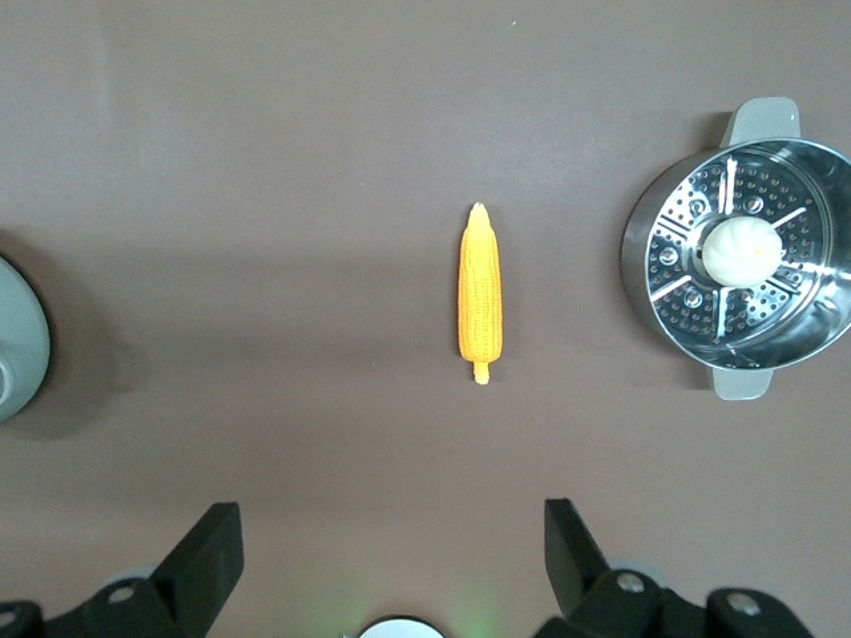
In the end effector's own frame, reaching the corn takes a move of 0.072 m to the right, 0.047 m up and 0.416 m forward.
